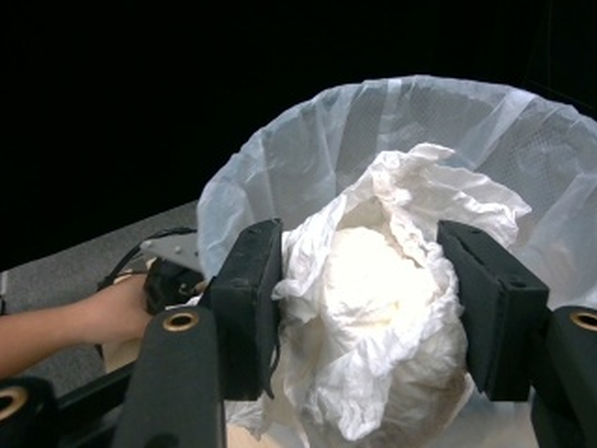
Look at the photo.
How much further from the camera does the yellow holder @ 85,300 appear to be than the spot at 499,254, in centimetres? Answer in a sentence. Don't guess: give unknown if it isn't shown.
unknown
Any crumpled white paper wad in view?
yes
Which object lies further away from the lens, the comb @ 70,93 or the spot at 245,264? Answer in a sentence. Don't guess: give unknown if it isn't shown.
unknown
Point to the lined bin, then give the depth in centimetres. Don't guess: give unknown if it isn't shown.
583,215, 22.2 centimetres
